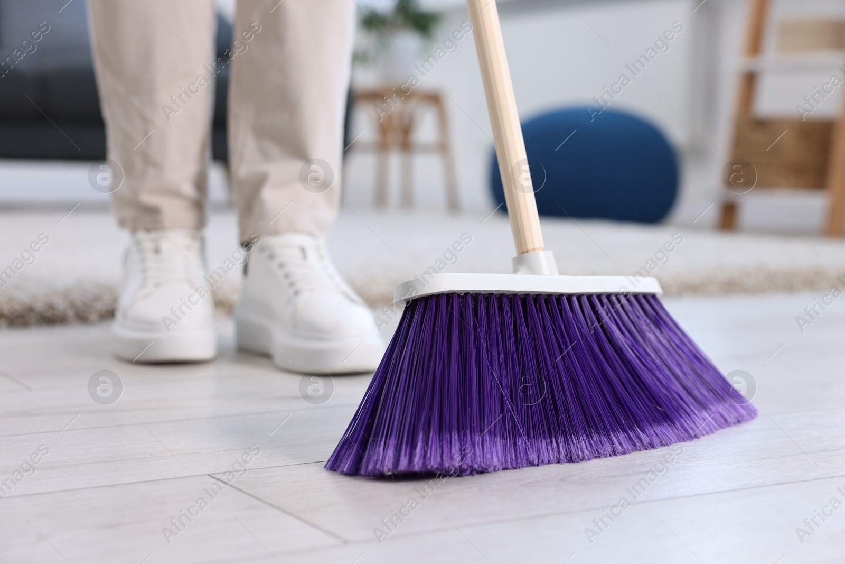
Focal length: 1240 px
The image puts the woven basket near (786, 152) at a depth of 3.54 metres.
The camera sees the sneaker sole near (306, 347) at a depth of 1.47 metres.
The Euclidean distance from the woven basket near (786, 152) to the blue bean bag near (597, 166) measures 0.54 metres.
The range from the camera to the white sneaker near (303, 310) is 1.49 metres.
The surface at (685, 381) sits 1.24 metres from the camera.
